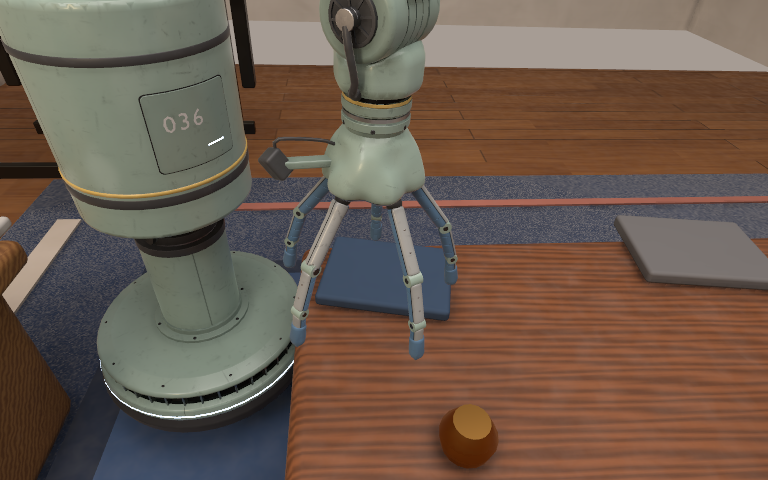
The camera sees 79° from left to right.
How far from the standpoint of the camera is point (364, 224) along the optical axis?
1738 mm

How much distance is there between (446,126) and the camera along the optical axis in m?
2.478

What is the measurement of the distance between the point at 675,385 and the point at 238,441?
878 millimetres

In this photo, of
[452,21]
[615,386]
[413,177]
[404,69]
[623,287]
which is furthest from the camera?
[452,21]

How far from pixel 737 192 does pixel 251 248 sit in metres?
2.064

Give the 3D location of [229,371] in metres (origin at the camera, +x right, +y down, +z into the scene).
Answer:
(-0.302, 0.257, 0.909)

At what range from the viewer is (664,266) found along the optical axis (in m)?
0.916

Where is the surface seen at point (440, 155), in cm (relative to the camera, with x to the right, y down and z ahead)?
(26.9, -40.3, 221.8)

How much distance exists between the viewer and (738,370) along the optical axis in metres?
0.762

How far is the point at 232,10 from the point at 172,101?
3.875ft

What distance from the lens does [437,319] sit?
0.814m

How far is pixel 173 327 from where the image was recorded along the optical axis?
96.1 centimetres

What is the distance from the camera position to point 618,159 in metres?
2.262

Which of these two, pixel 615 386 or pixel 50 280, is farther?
pixel 50 280

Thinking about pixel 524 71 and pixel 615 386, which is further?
pixel 524 71

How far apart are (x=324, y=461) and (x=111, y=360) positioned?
555 mm

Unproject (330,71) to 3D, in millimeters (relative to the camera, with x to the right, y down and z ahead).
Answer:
(-354, -1114, 3079)

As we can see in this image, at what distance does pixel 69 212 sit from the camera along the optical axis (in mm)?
1719

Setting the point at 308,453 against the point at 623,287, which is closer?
the point at 308,453

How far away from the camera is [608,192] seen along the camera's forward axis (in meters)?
1.992

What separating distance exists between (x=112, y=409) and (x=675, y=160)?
2510 millimetres

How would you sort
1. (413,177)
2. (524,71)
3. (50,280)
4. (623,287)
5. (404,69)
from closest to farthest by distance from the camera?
(404,69) → (413,177) → (623,287) → (50,280) → (524,71)

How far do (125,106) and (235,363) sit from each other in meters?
0.527
